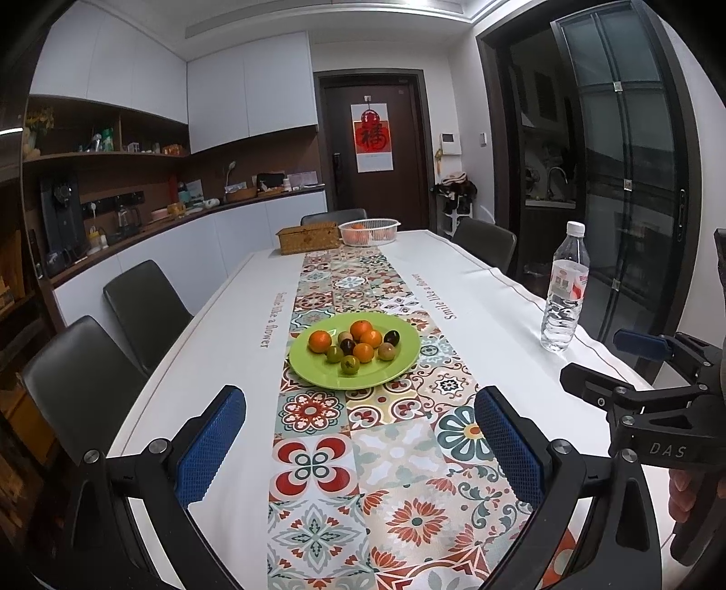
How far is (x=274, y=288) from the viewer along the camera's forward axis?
2.623 ft

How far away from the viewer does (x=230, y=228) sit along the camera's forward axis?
1.937 metres

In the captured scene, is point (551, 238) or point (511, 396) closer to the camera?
point (511, 396)

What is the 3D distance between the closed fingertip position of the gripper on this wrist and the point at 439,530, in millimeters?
202

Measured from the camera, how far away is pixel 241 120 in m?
1.585

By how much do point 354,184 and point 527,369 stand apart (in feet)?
7.758

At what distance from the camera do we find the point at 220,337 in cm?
57.4

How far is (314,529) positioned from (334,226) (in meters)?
1.084

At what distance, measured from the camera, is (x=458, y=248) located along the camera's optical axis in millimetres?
985

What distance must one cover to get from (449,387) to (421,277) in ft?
1.447

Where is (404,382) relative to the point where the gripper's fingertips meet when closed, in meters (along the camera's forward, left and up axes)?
(0.268, -0.066, -0.075)

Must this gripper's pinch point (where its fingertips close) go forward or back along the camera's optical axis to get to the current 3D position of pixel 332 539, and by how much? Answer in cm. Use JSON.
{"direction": "forward", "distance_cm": 6.7}

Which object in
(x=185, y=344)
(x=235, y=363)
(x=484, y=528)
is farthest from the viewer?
(x=185, y=344)

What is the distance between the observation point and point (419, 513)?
0.216 m

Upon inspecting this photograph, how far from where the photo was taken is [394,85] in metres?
1.986

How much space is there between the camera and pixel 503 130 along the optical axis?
152.3cm

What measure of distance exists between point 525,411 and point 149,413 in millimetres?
588

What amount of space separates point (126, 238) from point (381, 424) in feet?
5.585

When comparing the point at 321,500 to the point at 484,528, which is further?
the point at 321,500

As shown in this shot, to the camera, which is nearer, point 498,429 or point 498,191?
point 498,429

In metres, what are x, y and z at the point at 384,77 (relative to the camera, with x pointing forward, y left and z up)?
(1.885, -0.225, 2.096)

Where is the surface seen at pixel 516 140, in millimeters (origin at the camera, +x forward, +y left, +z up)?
(1546, -1152, 1233)

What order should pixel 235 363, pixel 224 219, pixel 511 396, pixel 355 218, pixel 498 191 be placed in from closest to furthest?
pixel 511 396 < pixel 235 363 < pixel 355 218 < pixel 498 191 < pixel 224 219

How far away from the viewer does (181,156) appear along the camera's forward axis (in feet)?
5.340

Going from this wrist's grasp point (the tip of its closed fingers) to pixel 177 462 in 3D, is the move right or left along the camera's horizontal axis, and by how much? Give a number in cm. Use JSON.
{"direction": "left", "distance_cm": 5.4}

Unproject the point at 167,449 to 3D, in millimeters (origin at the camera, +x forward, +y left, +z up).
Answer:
(64, 60, -44)

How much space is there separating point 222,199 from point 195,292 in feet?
3.354
